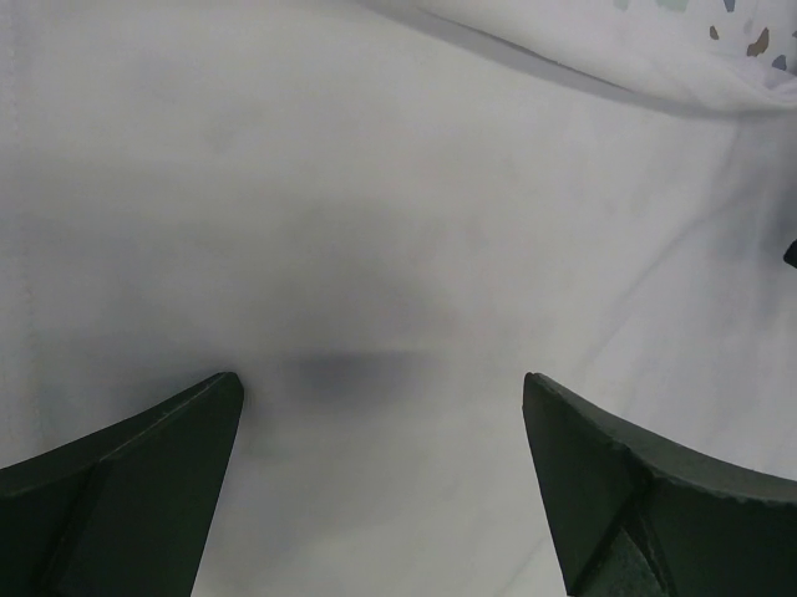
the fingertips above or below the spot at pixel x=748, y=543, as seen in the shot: above
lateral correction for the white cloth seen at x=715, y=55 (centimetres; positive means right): +15.4
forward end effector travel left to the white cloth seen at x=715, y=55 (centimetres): 15.4
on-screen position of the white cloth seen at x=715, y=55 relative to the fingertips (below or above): above
